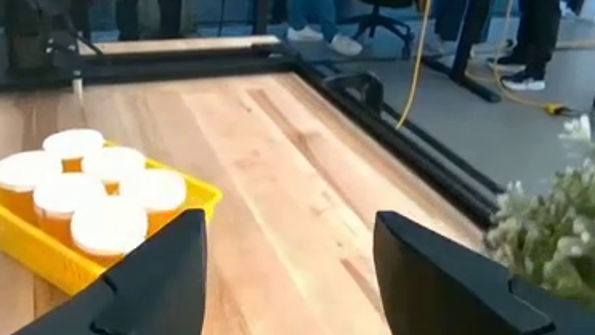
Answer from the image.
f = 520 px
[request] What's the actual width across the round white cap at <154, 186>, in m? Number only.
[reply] 0.044
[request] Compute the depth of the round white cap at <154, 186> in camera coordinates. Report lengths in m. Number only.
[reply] 0.357
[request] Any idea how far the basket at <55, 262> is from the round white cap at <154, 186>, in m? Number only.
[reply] 0.079
